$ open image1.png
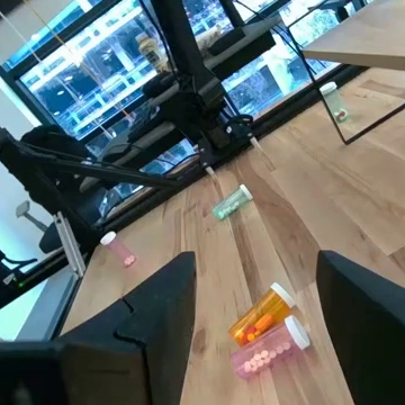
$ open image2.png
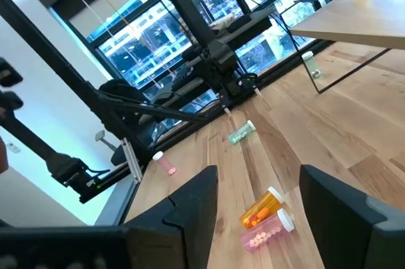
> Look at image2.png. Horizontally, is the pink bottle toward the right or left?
right
